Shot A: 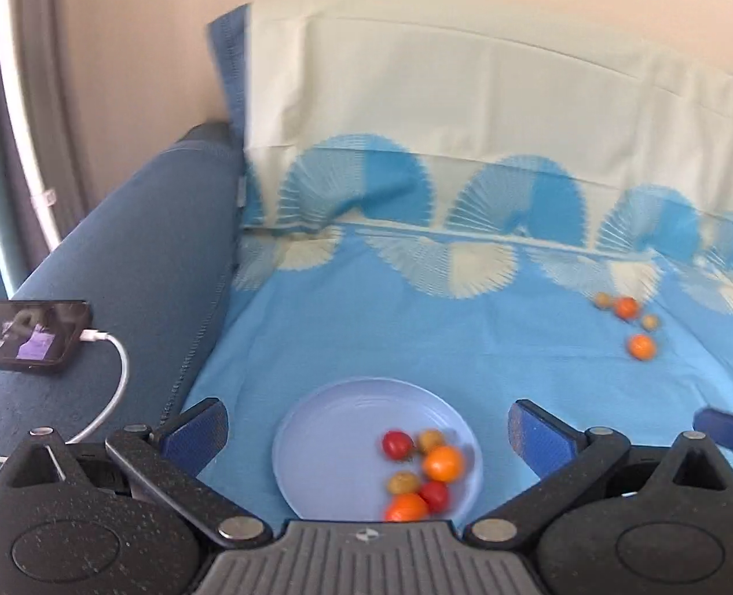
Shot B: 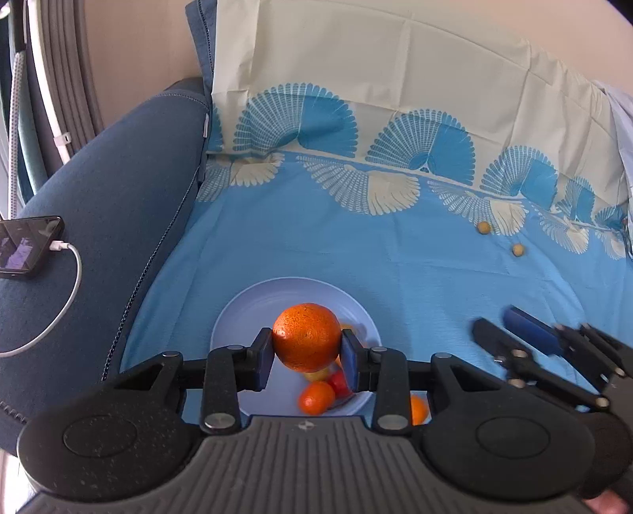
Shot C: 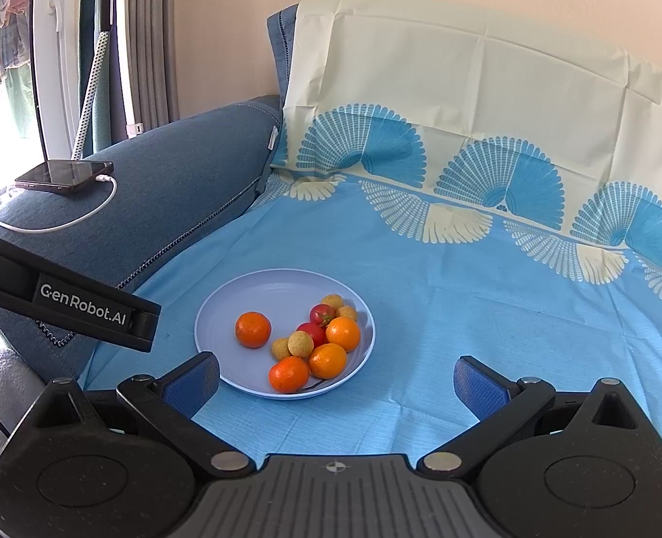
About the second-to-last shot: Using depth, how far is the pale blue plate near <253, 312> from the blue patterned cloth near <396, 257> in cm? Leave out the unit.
24.0

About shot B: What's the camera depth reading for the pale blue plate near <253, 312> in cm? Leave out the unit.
35.3

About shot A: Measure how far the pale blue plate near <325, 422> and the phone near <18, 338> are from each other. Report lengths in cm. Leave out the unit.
29.9

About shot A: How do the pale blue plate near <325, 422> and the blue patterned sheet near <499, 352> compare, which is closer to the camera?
pale blue plate

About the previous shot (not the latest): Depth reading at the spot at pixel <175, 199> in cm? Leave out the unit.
42.9

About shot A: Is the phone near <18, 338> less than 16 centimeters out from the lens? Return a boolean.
False

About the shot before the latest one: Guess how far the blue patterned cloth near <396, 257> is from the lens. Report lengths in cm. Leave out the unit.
45.6

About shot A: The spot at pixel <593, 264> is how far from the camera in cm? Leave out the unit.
68.1

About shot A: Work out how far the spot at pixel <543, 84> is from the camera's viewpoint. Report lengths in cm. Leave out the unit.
61.0

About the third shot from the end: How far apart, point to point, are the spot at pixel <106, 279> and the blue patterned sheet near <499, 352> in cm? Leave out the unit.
45.6

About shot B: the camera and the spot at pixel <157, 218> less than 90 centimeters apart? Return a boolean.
True

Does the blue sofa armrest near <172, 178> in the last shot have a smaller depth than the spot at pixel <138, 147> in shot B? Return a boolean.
False

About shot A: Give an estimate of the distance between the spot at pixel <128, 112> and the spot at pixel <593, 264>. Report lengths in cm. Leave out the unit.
99.0

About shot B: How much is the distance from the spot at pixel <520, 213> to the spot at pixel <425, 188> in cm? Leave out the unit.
25.2

